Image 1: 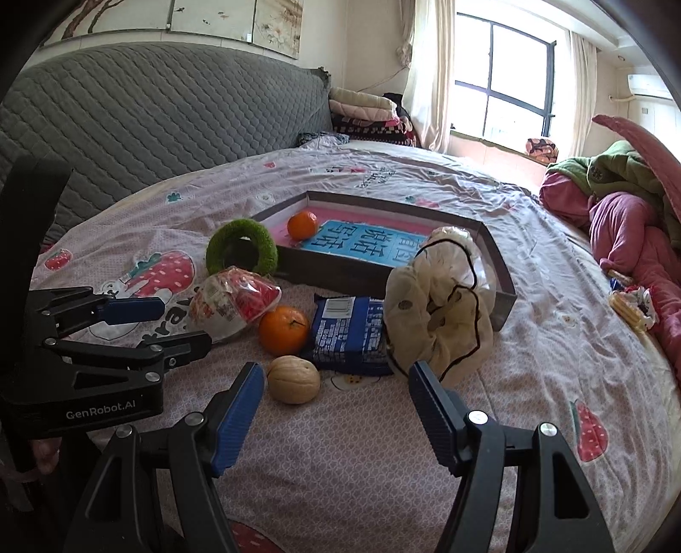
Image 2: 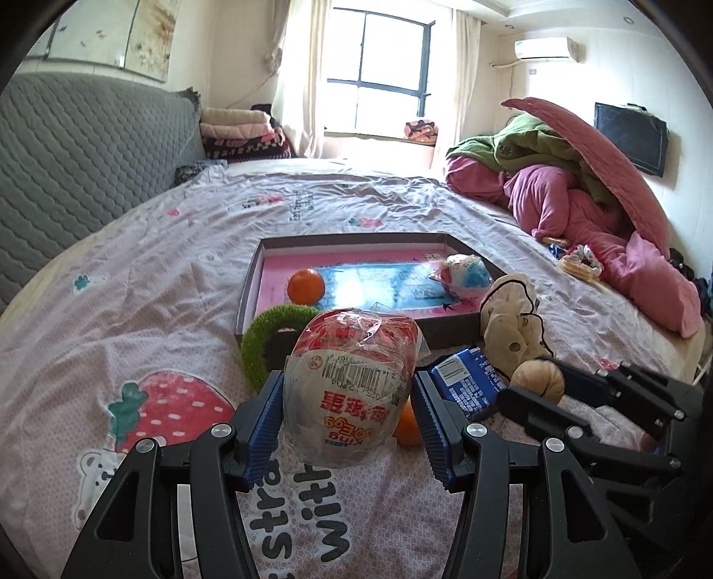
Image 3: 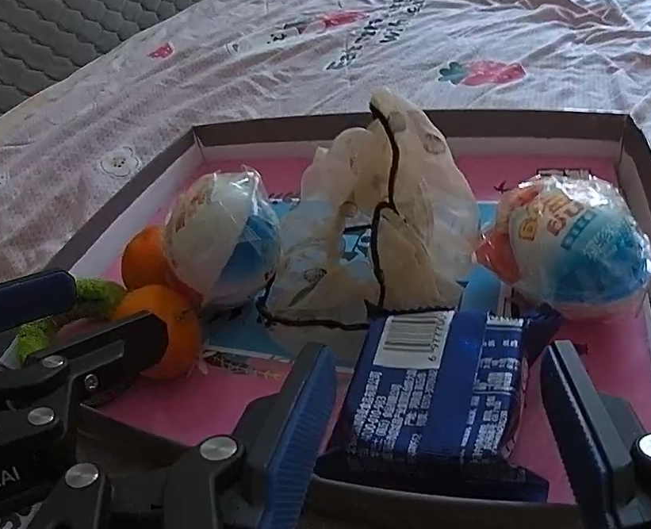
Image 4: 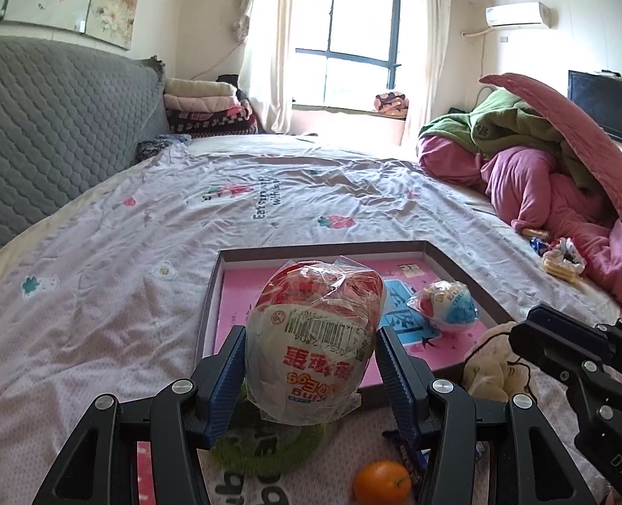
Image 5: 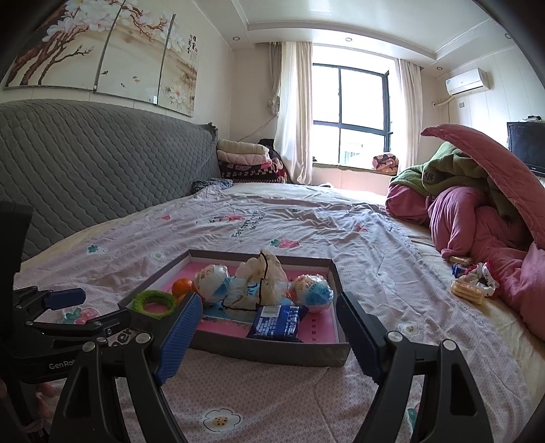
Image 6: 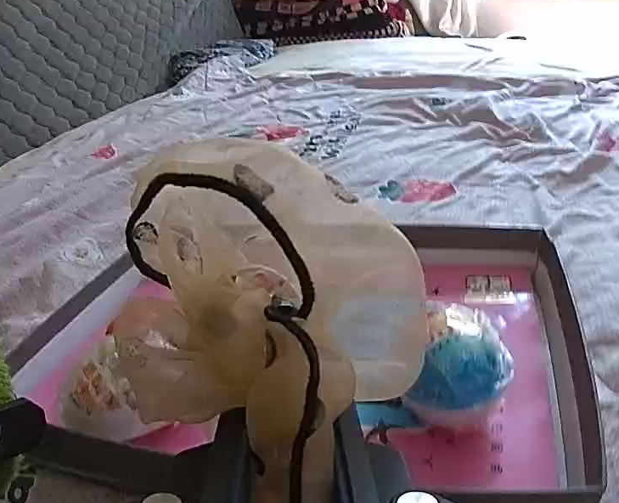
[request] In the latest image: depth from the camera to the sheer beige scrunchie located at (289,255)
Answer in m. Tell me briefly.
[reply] Looks like 0.092 m.
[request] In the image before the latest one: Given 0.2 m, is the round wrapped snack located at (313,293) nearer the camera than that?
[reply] No
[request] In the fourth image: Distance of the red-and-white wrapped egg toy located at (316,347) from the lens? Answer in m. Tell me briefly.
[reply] About 0.093 m from the camera.
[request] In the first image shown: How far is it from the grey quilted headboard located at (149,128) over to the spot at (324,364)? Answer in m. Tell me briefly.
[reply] ~0.860 m
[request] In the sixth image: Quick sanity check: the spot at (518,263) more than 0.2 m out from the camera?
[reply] Yes
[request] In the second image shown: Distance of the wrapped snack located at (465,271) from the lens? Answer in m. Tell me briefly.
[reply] 0.279 m or so.
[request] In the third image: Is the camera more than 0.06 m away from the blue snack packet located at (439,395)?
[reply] Yes
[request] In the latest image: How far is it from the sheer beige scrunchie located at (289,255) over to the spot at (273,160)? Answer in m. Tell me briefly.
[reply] Around 0.021 m, point to point.
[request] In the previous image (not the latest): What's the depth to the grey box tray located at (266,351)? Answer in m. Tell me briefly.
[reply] Somewhere near 0.196 m.
